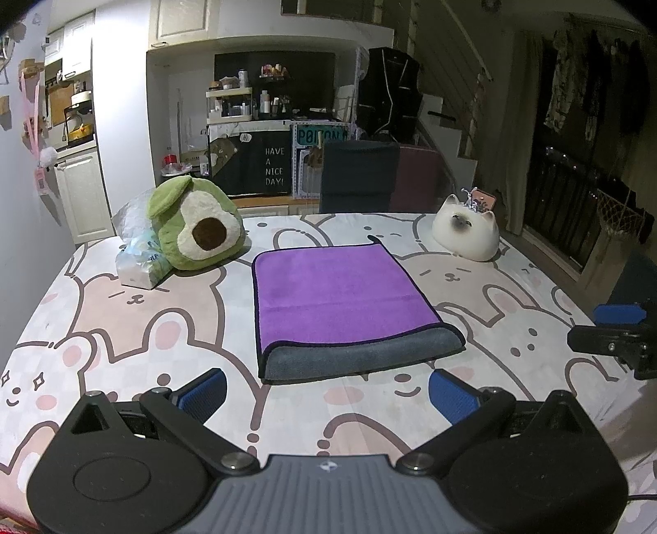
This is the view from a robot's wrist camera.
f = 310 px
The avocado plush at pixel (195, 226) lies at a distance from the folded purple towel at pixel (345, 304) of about 12.2 inches.
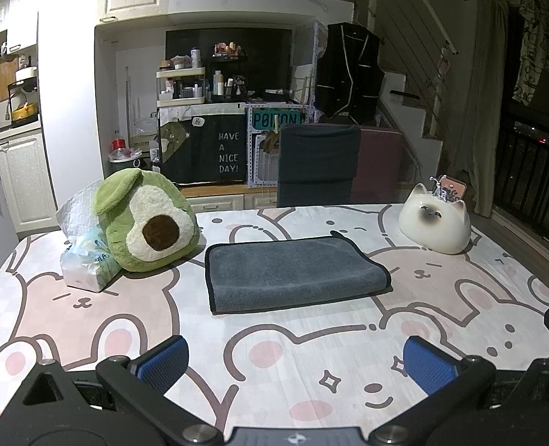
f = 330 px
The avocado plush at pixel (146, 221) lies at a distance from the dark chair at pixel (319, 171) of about 40.4 inches.
